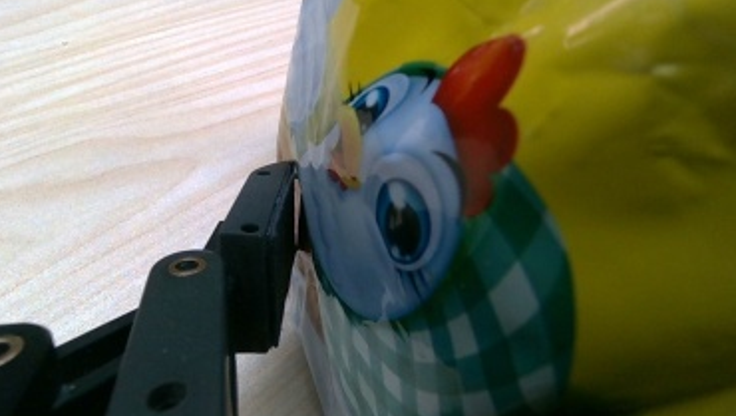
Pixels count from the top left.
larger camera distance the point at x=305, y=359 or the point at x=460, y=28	The point at x=305, y=359
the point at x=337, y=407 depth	0.091 m
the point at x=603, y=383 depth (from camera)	0.048 m
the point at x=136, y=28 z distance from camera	0.194 m
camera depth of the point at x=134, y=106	0.162 m
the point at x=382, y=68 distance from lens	0.067 m
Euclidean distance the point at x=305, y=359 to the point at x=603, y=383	0.084 m
